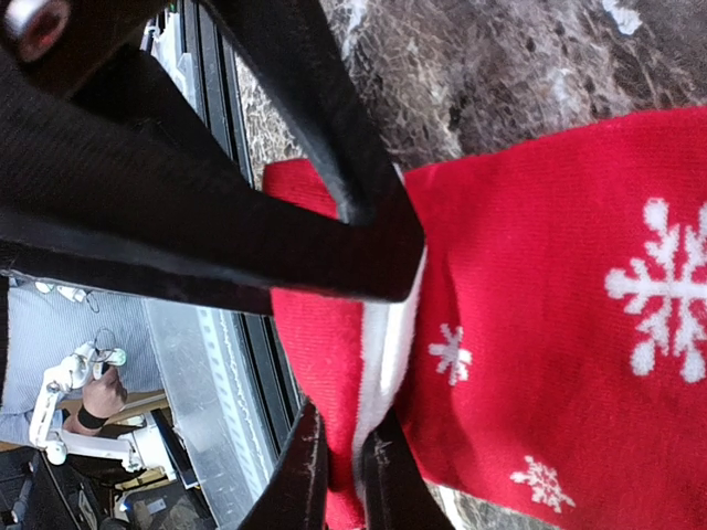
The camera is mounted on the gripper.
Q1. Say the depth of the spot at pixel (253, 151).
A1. approximately 147 mm

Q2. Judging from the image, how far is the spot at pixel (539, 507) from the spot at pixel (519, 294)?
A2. approximately 47 mm

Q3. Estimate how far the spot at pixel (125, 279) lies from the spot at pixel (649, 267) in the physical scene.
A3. approximately 97 mm

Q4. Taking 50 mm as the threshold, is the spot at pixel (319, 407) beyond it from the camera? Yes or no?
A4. yes

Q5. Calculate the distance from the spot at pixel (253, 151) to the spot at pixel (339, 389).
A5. approximately 111 mm

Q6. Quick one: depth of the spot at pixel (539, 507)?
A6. approximately 61 mm

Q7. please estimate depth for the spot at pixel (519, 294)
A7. approximately 61 mm

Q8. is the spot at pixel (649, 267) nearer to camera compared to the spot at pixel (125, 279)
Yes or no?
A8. yes

